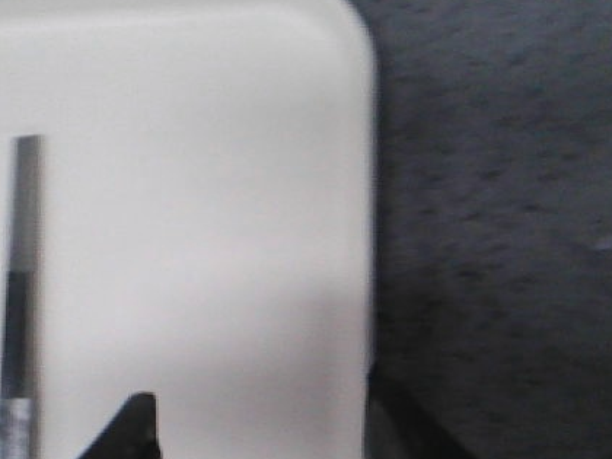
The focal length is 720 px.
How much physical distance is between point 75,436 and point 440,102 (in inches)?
5.51

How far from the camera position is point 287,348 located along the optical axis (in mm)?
198

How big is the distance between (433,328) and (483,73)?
7.5cm

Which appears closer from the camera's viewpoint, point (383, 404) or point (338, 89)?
point (383, 404)

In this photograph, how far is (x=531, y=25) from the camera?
0.21 meters

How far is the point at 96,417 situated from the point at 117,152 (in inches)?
3.00

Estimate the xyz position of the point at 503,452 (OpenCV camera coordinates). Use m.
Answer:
(0.052, 0.059, 0.194)

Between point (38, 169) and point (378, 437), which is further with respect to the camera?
point (38, 169)

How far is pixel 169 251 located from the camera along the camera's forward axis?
0.20 m

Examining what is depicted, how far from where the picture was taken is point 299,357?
0.20m

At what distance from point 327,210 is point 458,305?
1.75 inches

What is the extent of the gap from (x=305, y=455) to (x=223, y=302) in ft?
0.15

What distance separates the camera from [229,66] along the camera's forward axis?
0.21 meters

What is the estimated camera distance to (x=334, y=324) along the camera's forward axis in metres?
0.20

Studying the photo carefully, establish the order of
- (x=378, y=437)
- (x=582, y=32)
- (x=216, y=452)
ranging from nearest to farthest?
(x=378, y=437)
(x=216, y=452)
(x=582, y=32)

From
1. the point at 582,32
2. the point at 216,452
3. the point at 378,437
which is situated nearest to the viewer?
the point at 378,437

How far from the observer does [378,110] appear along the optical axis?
8.31 inches

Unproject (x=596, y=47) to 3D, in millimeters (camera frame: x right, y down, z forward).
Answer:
(82, -52, 213)

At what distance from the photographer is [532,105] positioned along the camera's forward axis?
21.1 cm

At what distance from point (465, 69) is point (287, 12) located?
2.12 inches

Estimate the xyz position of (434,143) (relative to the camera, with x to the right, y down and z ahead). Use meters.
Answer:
(0.037, -0.024, 0.209)

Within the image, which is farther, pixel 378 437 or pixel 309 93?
pixel 309 93

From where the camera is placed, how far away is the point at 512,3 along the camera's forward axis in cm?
21.6
